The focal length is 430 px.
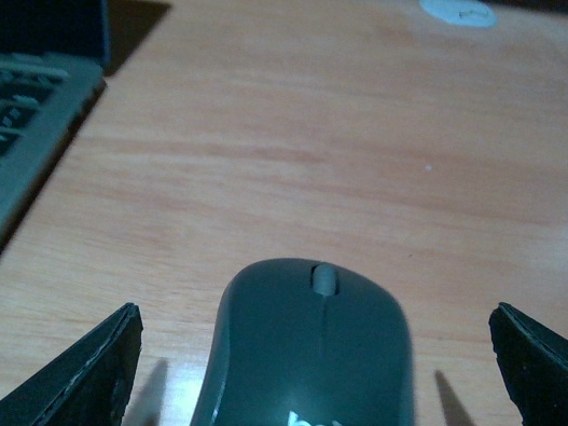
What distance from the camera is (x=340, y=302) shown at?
116mm

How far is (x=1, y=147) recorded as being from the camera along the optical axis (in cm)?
17.9

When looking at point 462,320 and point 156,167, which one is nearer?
point 462,320

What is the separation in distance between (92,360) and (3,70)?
209 mm

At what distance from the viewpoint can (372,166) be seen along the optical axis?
217mm

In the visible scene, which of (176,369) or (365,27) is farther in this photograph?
(365,27)

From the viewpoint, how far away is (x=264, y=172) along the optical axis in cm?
20.3

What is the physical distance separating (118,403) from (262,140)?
157 mm

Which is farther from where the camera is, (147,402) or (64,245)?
(64,245)

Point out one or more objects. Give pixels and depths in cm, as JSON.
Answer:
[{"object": "mouse", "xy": [305, 381], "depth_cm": 9.5}, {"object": "small white disc", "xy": [457, 10], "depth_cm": 41.0}]

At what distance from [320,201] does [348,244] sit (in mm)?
27

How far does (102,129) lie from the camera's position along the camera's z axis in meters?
0.213

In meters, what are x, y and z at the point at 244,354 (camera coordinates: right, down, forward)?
(-0.009, 0.033, 0.100)

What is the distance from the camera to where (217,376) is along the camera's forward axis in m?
0.098

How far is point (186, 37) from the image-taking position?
0.303m

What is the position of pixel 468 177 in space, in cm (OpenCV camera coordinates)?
(9.4, -1.8, 22.0)

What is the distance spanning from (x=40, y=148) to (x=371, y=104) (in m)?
0.181

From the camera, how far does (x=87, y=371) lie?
0.075 metres
